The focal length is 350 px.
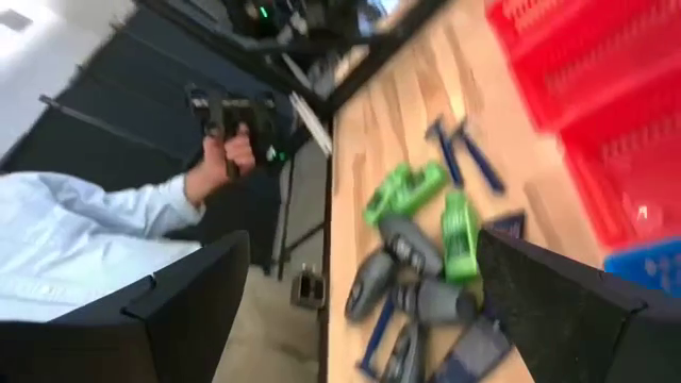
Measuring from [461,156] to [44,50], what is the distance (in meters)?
2.46

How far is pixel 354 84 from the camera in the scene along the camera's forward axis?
74.0cm

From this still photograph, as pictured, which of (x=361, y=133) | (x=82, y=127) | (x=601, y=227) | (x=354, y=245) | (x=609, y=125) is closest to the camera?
(x=601, y=227)

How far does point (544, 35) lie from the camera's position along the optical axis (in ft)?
1.05

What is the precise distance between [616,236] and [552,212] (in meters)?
0.08

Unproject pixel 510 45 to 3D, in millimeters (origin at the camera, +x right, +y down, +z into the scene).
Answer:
(174, -145, 345)

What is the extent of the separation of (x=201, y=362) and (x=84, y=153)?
71.75 inches

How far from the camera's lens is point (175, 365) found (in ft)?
0.22

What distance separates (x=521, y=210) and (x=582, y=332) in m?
0.30

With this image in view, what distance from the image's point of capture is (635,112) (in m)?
0.26

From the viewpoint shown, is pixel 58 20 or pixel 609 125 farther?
pixel 58 20

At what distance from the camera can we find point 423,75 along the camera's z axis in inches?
22.36

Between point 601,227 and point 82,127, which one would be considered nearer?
point 601,227

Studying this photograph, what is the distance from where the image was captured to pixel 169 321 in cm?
6.4

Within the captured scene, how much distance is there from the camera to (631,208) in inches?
10.20

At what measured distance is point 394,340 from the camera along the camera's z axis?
412mm

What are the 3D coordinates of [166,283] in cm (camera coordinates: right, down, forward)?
(-3.5, 1.9, 7.1)
